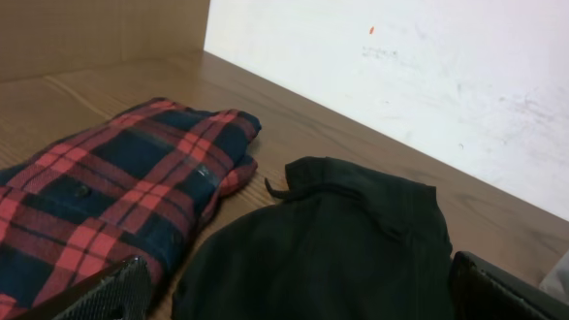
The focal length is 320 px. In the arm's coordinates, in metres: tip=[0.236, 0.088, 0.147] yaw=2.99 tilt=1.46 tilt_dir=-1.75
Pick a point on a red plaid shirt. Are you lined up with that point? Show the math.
Red plaid shirt: pixel (110, 197)
Where the gripper would land if it went straight down: below the picture
Error right in the picture ≈ -0.111 m
Error up in the picture ≈ 0.123 m
Picture right, in the arm's axes = (cos(yaw), sin(yaw)) = (cos(2.99), sin(2.99)) = (-0.989, 0.151)
Picture up, in the arm's axes = (-sin(yaw), cos(yaw)) = (-0.151, -0.989)
Move = error right × picture right + error up × picture up = -0.111 × (-0.989, 0.151) + 0.123 × (-0.151, -0.989) = (0.091, -0.138) m
New position = tip + move = (0.236, 0.088) + (0.091, -0.138) = (0.327, -0.050) m
Length of the move = √(0.091² + (-0.138)²) = 0.165 m
Lined up (within 0.02 m)? 0.165 ≥ 0.02, so no
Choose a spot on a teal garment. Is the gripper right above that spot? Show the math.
Teal garment: pixel (331, 263)
Where the gripper would land if it went straight down: below the picture
Error right in the picture ≈ 0.066 m
Error up in the picture ≈ 0.104 m
Picture right, in the arm's axes = (cos(yaw), sin(yaw)) = (cos(2.99), sin(2.99)) = (-0.989, 0.151)
Picture up, in the arm's axes = (-sin(yaw), cos(yaw)) = (-0.151, -0.989)
Move = error right × picture right + error up × picture up = 0.066 × (-0.989, 0.151) + 0.104 × (-0.151, -0.989) = (-0.081, -0.093) m
New position = tip + move = (0.236, 0.088) + (-0.081, -0.093) = (0.155, -0.005) m
Length of the move = √((-0.081)² + (-0.093)²) = 0.123 m
Lined up (within 0.02 m)? 0.123 ≥ 0.02, so no
